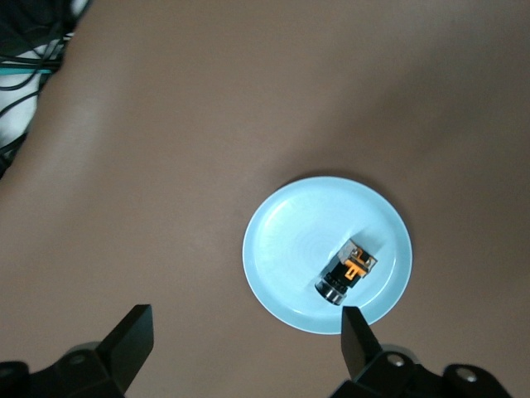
to reach the blue plate near column 302, row 224 do the jaws go right? Yes or no?
yes
What's the distance from my viewpoint to the blue plate near column 302, row 224? Reply in plain English.
The depth is 36.2 centimetres.
